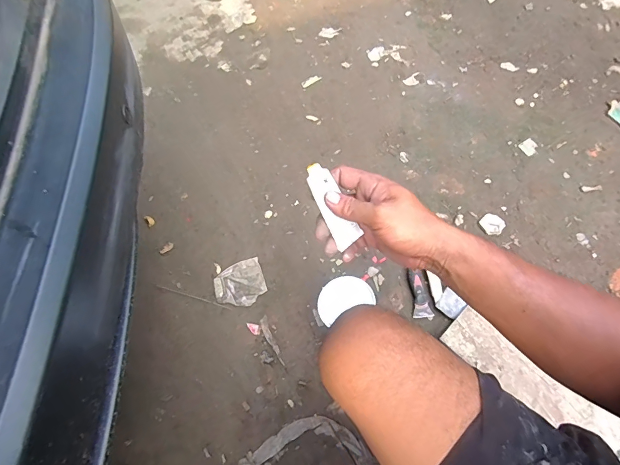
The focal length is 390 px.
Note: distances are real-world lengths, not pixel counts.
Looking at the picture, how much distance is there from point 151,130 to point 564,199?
1195mm

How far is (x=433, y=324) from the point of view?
2.915ft

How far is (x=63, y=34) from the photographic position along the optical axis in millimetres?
528

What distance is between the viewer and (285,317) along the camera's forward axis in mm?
944

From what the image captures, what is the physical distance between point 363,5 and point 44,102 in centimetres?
131.3

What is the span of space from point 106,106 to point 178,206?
2.097ft

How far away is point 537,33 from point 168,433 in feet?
5.342

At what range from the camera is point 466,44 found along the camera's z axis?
1.317 m

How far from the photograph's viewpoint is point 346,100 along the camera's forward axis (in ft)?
4.051

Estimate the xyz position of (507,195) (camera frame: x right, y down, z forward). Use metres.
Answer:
(0.522, -0.097, 1.003)

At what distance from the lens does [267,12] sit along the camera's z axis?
4.917ft

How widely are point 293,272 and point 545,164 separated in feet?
2.465

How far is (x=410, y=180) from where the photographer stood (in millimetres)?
1052

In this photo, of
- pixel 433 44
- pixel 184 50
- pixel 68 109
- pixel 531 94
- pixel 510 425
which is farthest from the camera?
pixel 184 50

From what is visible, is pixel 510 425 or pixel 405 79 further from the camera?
pixel 405 79

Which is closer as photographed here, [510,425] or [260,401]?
[510,425]

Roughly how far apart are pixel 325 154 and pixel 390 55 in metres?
0.463

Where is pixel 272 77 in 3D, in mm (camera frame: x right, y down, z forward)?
(-119, -513, 1321)

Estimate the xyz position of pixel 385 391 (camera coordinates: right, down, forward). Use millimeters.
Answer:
(73, 152, 372)

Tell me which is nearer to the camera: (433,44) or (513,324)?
(513,324)

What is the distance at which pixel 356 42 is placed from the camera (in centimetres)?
136.4

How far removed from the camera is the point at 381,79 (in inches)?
49.72

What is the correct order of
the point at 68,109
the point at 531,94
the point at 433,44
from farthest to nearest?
1. the point at 433,44
2. the point at 531,94
3. the point at 68,109
